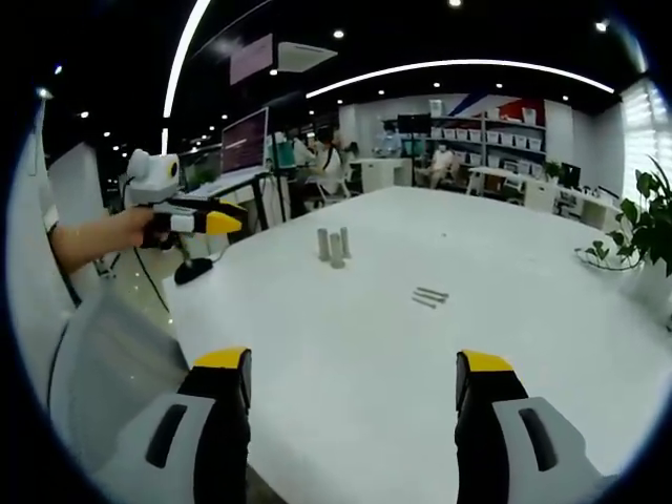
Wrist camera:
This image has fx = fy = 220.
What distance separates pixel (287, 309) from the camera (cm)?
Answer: Around 32.4cm
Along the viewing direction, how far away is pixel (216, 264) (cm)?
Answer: Around 48.0cm
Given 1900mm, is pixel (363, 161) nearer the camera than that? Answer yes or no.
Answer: No
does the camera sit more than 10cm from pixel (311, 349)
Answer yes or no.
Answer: Yes
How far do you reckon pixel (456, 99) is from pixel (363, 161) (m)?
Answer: Around 3.416m
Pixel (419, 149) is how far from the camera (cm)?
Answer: Around 377.9cm
